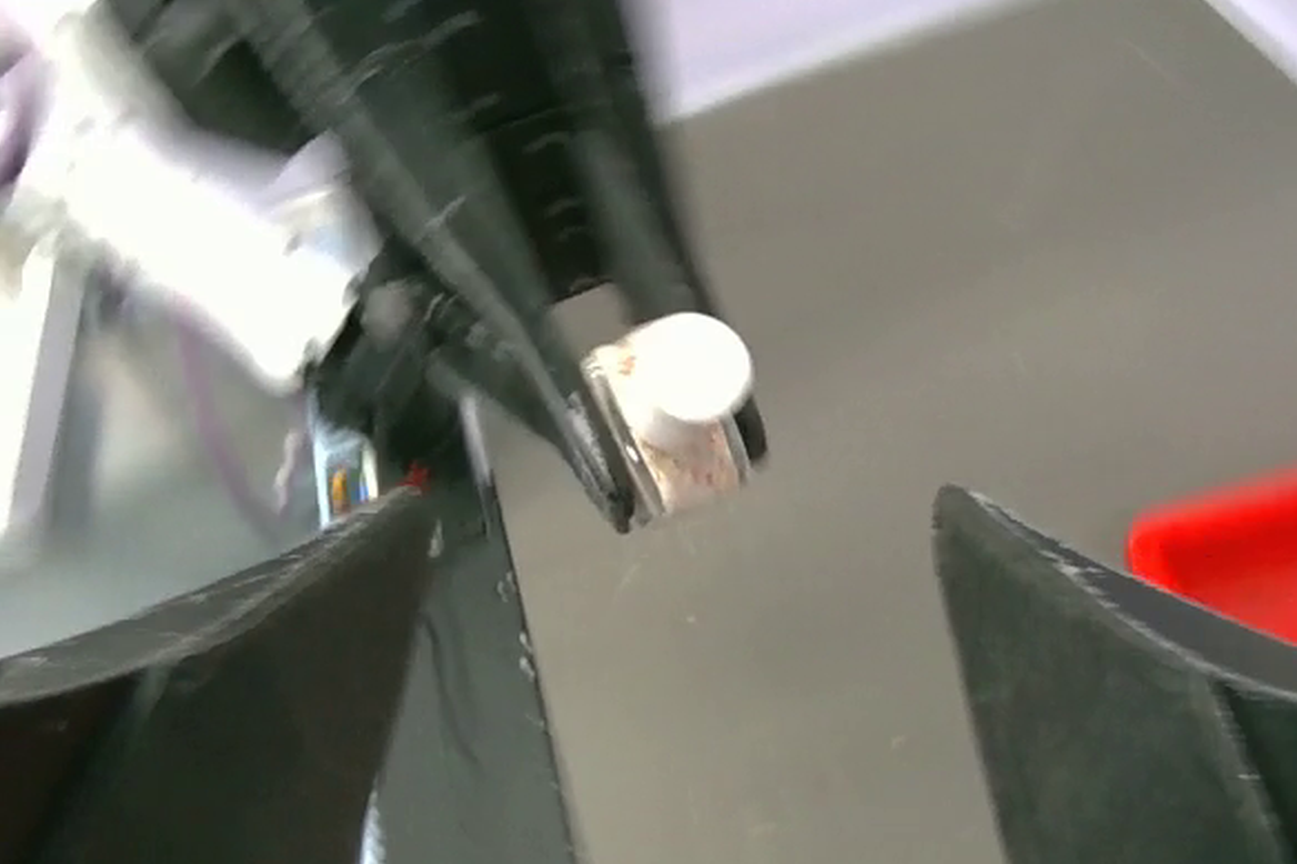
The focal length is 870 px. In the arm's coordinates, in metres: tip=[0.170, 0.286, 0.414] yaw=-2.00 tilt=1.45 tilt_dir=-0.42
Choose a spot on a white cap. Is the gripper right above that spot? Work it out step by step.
White cap: at (694, 374)
Going straight down, the gripper lands at: (799, 813)
Error right in the image: about 0.002 m
Error up in the image: about 0.023 m
Image right, in the arm's axes = (cos(yaw), sin(yaw)) = (cos(-2.00), sin(-2.00)) = (-0.416, -0.909)
Image up, in the arm's axes = (-sin(yaw), cos(yaw)) = (0.909, -0.416)
Move = error right * image right + error up * image up = 0.002 * (-0.416, -0.909) + 0.023 * (0.909, -0.416) = (0.020, -0.011) m
Goal = tip + move = (0.170, 0.286) + (0.020, -0.011) = (0.190, 0.275) m
Length of the move = sqrt(0.020^2 + (-0.011)^2) = 0.023 m
Lined up (within 0.02 m)? 0.023 >= 0.02, so no
